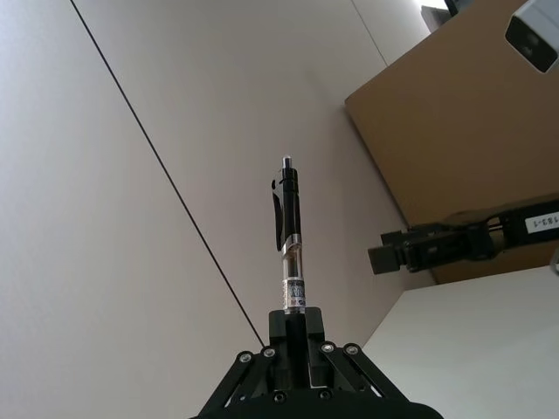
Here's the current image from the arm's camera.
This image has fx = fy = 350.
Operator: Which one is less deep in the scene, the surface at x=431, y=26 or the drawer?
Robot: Can't see any drawer
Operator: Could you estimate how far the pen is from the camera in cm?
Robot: 17.8
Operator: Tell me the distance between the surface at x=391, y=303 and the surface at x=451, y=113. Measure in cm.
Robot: 45.0
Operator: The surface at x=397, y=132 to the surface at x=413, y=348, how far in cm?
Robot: 49.4
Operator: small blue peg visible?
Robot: Nope
